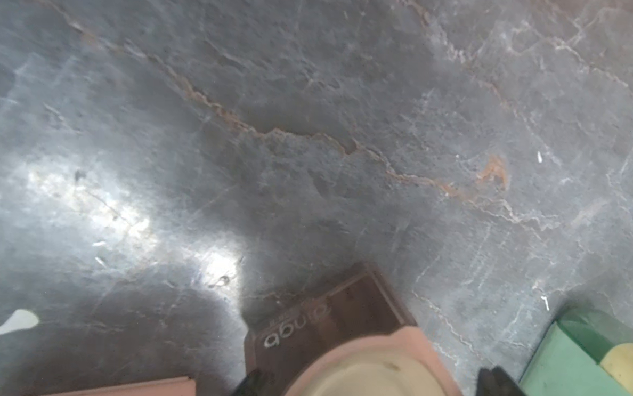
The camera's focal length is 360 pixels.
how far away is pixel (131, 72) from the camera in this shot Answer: Somewhere near 103 mm.
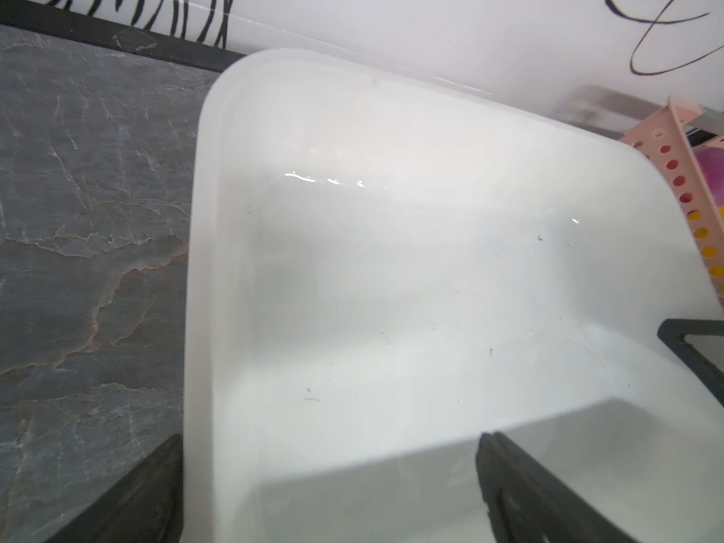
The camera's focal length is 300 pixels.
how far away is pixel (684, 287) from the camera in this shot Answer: Somewhere near 255 mm.
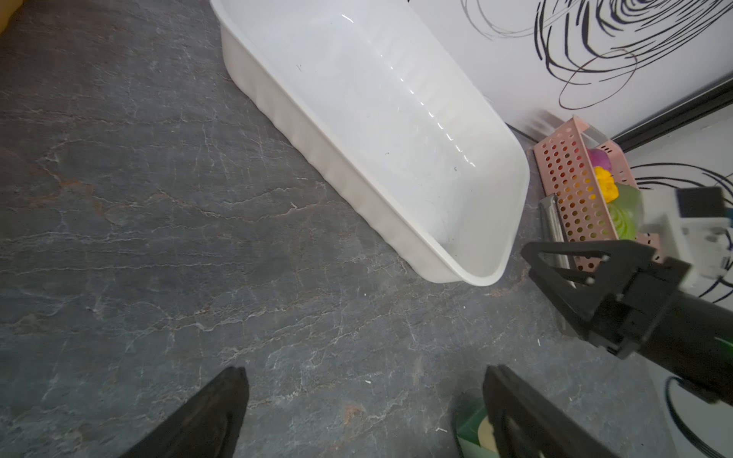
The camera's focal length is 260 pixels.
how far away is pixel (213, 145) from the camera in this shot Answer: Somewhere near 226 mm.
